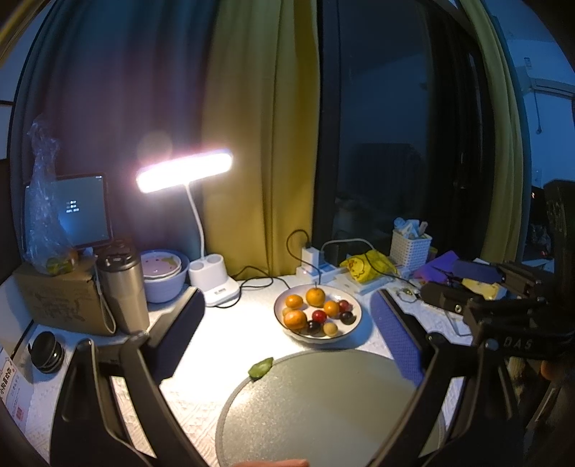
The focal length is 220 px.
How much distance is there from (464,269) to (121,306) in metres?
0.492

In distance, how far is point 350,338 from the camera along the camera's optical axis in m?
0.368

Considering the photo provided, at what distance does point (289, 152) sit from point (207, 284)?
35.1 cm

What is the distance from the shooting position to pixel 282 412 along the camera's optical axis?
0.731 feet

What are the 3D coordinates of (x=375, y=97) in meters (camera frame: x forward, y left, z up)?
(0.606, -0.306, 0.461)

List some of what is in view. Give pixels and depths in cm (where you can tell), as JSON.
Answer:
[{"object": "cardboard box", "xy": [54, 298]}, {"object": "white plate", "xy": [354, 325], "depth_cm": 37.2}, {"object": "lit desk lamp", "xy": [212, 284], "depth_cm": 48.4}, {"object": "steel flask", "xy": [122, 287], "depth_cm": 28.2}, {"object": "green leaf", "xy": [261, 367], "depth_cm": 30.2}, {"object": "round grey mat", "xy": [323, 406], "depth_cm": 23.2}]

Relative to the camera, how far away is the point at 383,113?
64.3cm

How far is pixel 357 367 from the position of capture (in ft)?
0.980

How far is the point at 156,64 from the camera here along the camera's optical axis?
1.036ft

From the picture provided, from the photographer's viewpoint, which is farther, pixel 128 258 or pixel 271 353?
pixel 271 353

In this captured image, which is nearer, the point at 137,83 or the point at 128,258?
the point at 128,258

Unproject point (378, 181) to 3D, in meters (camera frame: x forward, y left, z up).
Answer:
(0.720, -0.330, 0.179)

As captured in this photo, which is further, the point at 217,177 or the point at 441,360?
the point at 217,177

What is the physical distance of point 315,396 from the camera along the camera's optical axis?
9.86 inches

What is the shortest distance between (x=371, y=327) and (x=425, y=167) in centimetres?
82.7

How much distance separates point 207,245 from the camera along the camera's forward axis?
517 millimetres

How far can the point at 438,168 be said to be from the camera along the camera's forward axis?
90.6 centimetres

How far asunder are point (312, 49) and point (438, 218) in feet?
3.438
